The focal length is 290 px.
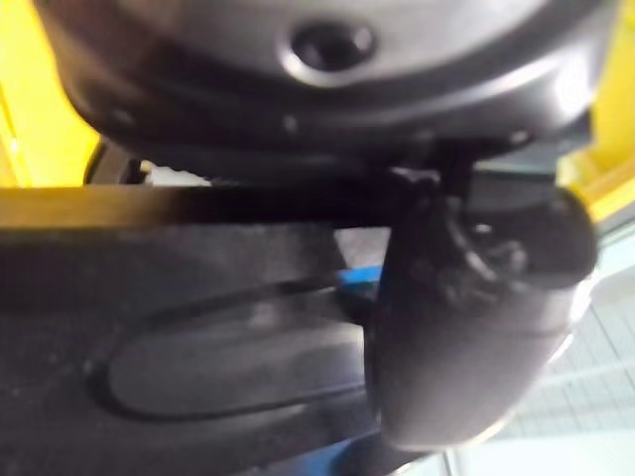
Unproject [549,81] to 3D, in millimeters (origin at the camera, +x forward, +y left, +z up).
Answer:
(41, -31, 24)

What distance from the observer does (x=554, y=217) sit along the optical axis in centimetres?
4.5

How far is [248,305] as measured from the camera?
0.246 ft

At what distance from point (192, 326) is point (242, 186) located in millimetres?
37

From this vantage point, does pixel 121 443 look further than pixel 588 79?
Yes

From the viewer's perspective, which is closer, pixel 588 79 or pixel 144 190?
pixel 588 79

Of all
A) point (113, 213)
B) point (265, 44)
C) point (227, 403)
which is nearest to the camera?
point (265, 44)

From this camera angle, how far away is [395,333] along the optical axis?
68 millimetres

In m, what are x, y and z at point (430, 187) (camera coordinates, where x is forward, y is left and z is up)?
(0.055, -0.018, 0.012)

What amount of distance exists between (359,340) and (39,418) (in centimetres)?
8.4

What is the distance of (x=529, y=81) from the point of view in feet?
0.14

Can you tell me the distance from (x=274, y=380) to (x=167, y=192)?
0.198 feet

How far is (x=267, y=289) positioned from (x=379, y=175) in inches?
1.52

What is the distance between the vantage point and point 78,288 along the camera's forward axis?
0.205ft

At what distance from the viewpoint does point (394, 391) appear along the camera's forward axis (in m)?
0.07

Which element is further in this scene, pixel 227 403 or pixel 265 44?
pixel 227 403

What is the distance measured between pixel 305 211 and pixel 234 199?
0.055ft

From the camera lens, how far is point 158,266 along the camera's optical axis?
64 millimetres

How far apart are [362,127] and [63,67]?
0.173 feet

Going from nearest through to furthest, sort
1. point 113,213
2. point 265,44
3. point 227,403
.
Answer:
point 265,44 < point 113,213 < point 227,403

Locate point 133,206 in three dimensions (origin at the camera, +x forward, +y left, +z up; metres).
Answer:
(0.065, 0.043, 0.010)

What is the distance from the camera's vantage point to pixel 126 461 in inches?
3.34

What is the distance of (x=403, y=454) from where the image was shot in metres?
0.12
